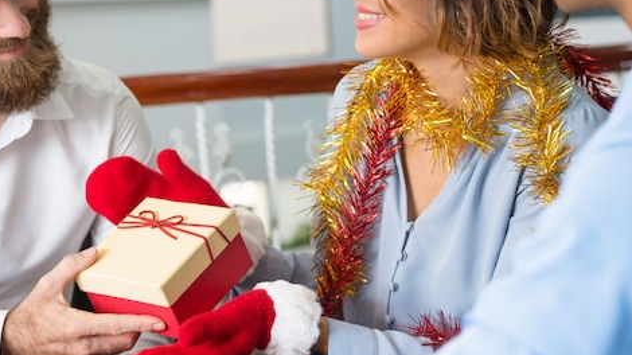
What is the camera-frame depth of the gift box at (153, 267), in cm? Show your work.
Edge pixels: (114, 313), (225, 206)
Actual span parallel to the image plane ≈ 18.1 cm
Span in pixels = √((225 − 114)² + (313 − 206)²) = 154 px
Focal length ≈ 940 px
Distance from the camera = focal length × actual span / span in pixels = 940 × 18.1 / 154 = 110.5 cm
